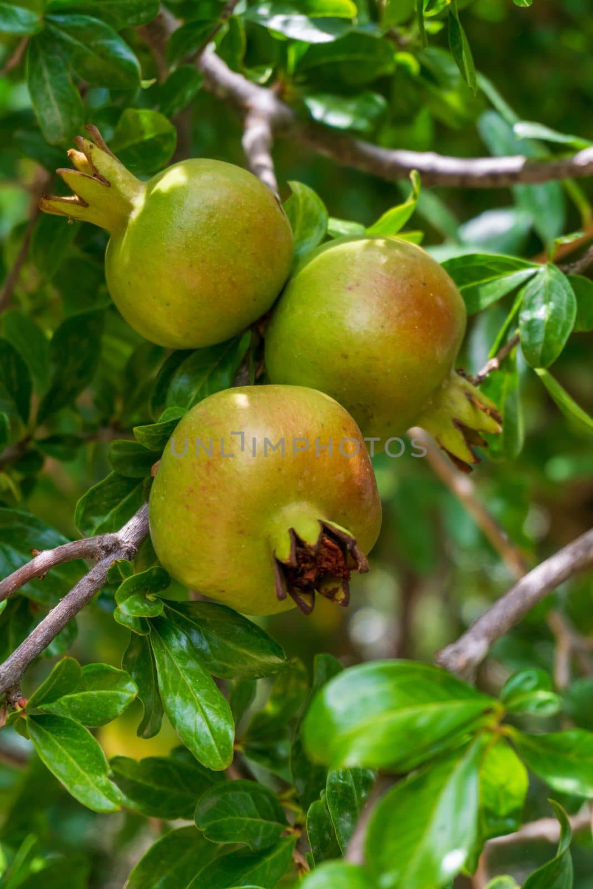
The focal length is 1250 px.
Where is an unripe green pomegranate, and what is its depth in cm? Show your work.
Pixel: (182, 244)
Endpoints: (62, 169), (274, 299)
Size in pixels = sqrt((274 - 62)^2 + (299 - 169)^2) = 249 px
Real size ≈ 8.5 cm
Depth = focal length * real size / size in pixels = 1250 * 8.5 / 249 = 42.7 cm
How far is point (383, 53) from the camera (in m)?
0.55
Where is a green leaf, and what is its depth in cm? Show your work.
Pixel: (395, 709)
Endpoints: (304, 728), (493, 700)
Size in pixels = sqrt((493 - 304)^2 + (728 - 700)^2) = 191 px
Real size ≈ 4.9 cm
Depth = focal length * real size / size in pixels = 1250 * 4.9 / 191 = 32.1 cm
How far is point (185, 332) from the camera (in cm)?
43.5
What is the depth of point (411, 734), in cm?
32.0
